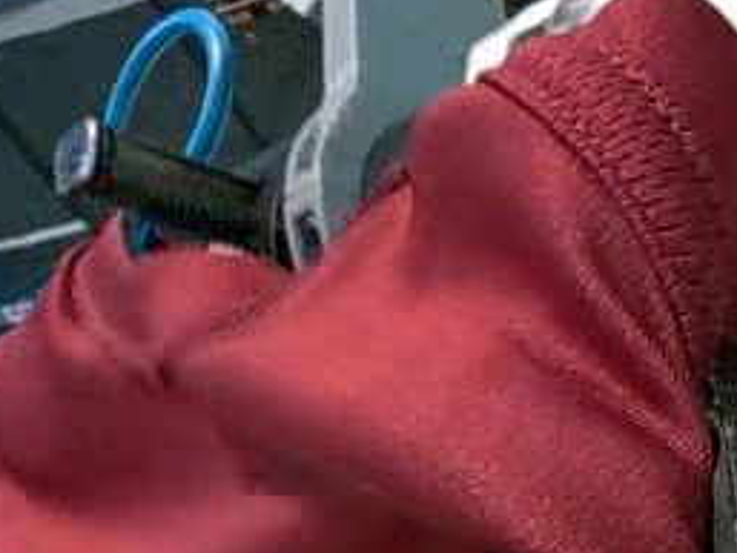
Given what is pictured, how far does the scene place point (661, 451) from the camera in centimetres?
7.6

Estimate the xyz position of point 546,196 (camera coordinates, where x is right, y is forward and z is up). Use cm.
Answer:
(1.3, 8.4, 0.6)

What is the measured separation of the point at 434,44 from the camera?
233mm

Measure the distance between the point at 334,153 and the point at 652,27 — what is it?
0.374ft

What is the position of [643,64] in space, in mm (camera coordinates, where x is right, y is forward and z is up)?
(22, 89, 17)

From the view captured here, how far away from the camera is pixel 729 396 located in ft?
0.27

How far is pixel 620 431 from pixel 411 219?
0.099 feet

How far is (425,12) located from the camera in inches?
9.22

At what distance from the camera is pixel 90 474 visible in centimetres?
17.8

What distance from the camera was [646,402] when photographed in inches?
3.08

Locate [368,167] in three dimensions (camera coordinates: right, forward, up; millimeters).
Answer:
(1, 205, 19)

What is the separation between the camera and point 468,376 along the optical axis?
82 mm

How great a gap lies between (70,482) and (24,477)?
0.01 metres

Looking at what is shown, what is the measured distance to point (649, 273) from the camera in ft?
0.27

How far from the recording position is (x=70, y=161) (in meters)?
0.23
